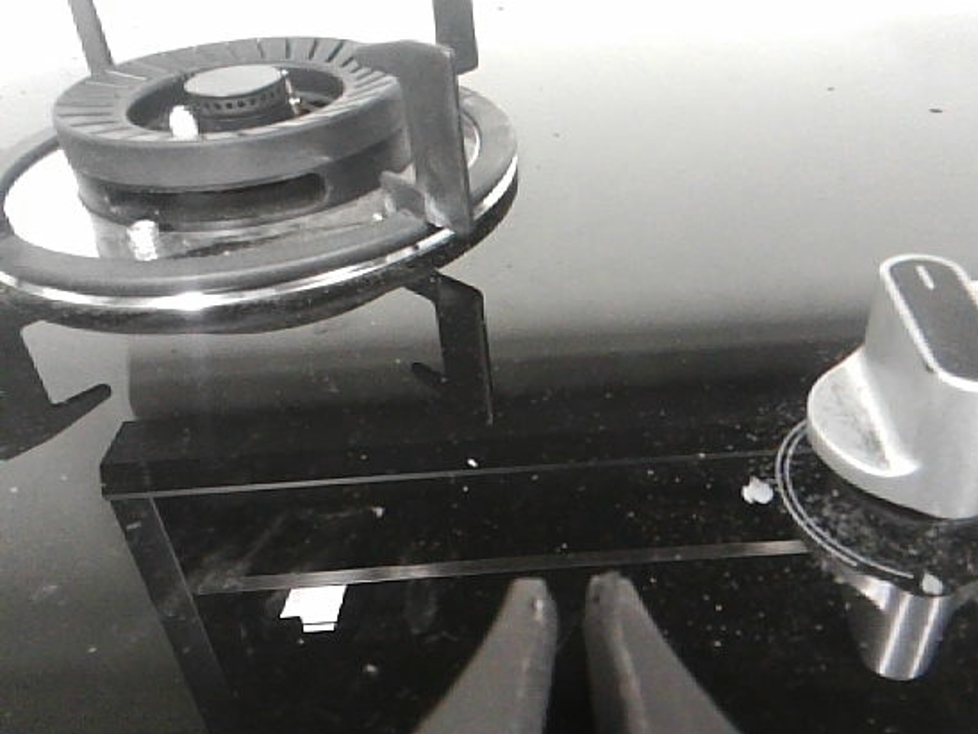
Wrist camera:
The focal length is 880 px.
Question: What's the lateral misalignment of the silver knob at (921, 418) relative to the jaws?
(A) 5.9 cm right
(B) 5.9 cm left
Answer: A

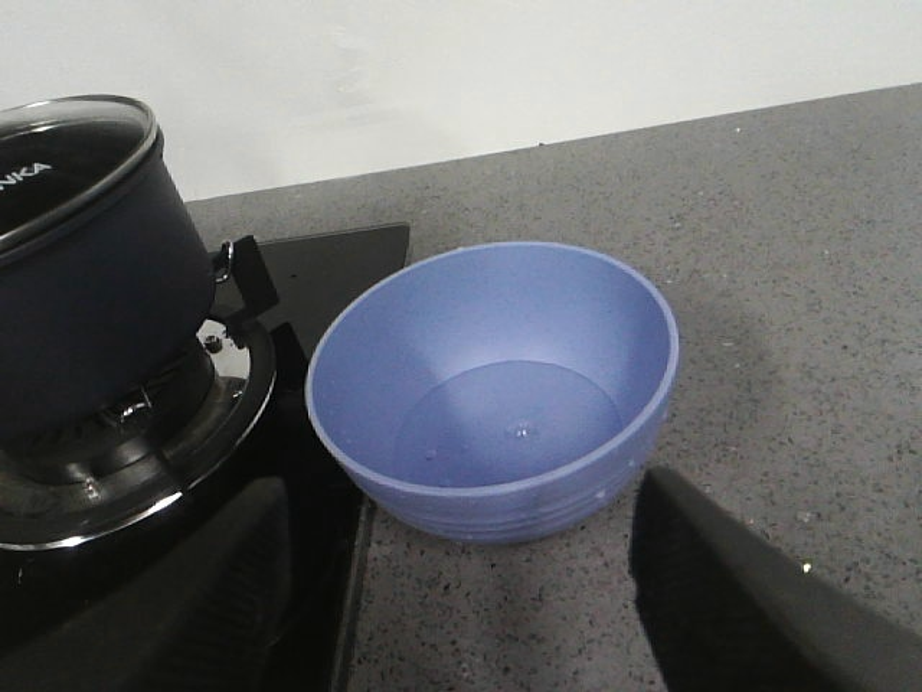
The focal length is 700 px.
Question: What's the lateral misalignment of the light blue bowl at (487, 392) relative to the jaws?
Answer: 1.3 cm right

